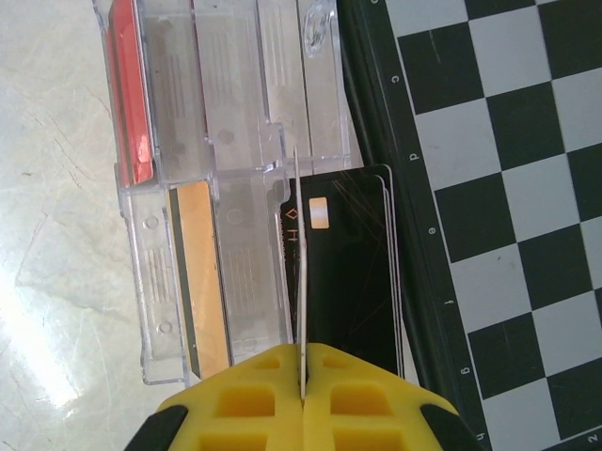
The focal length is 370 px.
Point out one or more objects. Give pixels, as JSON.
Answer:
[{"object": "clear tray", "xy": [150, 282]}, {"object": "thin card", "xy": [298, 234]}]

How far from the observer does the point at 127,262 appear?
21.0 cm

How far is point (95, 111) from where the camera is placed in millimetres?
203

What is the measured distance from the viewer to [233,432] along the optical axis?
57 millimetres

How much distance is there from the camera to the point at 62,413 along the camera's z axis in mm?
210

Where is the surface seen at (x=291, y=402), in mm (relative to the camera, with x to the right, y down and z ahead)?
(-1, 31, 65)

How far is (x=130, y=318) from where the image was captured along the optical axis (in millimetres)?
212

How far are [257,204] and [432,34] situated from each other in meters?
0.127

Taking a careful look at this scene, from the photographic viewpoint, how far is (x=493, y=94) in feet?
0.629

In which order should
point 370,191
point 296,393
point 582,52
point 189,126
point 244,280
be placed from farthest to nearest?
1. point 582,52
2. point 189,126
3. point 244,280
4. point 370,191
5. point 296,393

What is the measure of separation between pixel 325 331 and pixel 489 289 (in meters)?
0.117

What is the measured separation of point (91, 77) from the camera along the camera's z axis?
201mm

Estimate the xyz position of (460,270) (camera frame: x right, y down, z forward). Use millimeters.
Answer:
(87, 23, 195)

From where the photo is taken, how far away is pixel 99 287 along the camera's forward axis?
0.684ft

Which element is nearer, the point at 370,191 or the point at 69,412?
the point at 370,191

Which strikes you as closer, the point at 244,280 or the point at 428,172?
the point at 244,280

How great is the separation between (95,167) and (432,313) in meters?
0.200
